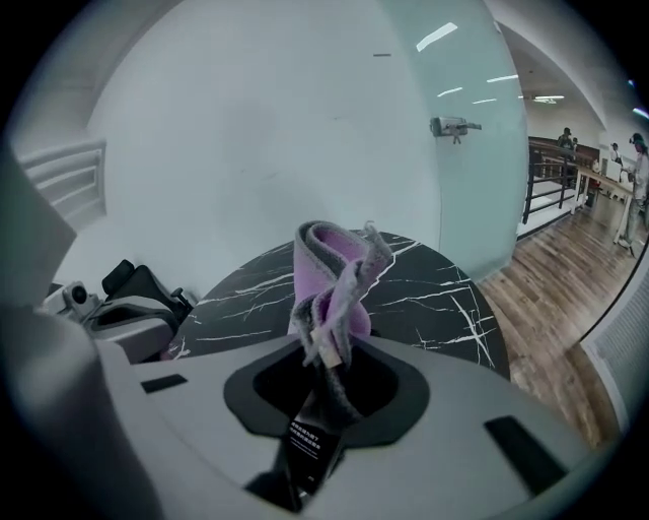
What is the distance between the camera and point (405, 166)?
61 centimetres
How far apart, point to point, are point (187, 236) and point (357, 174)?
107 centimetres
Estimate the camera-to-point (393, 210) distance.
72 centimetres
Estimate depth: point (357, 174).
64 centimetres
